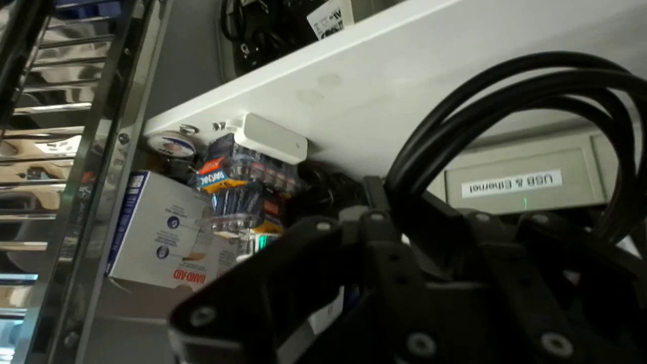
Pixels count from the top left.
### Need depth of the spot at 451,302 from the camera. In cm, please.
Approximately 9.0 cm

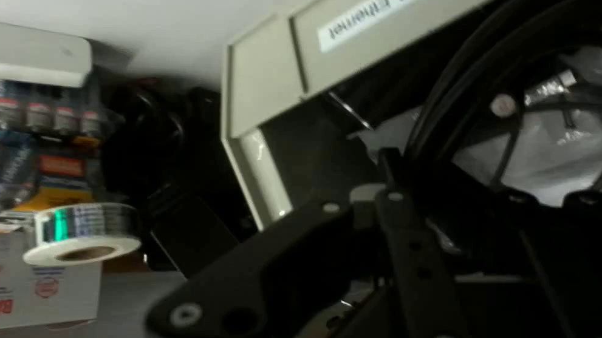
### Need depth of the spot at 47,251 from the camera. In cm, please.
Approximately 26.3 cm

